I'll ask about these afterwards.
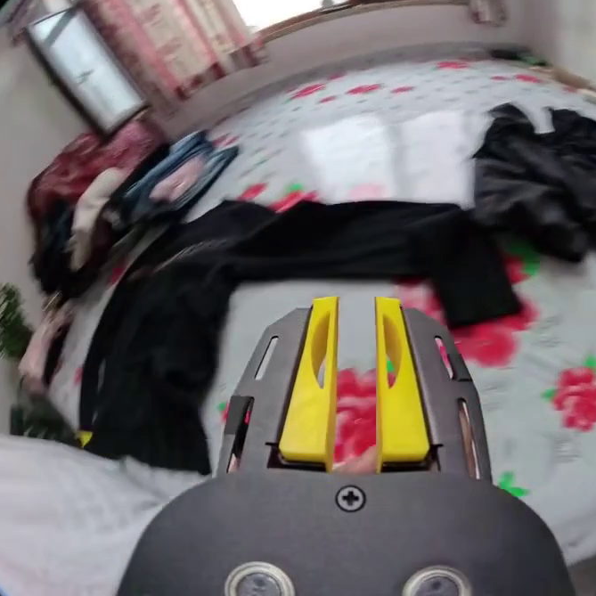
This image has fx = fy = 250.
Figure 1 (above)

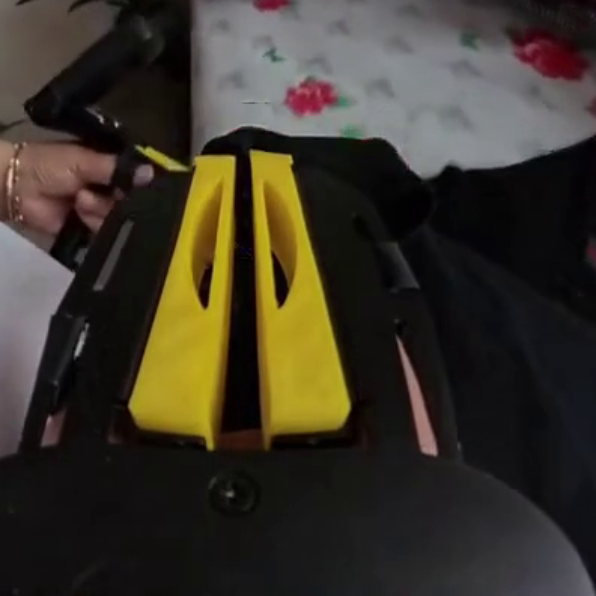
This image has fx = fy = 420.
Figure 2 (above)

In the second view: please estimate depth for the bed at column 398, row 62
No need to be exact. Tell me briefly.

Close to 54 cm.

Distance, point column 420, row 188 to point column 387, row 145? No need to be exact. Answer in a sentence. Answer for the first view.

My estimate is 19 cm.

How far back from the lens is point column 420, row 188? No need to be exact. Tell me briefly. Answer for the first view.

Close to 37 cm.

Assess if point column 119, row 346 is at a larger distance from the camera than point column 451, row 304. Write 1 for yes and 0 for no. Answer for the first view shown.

1

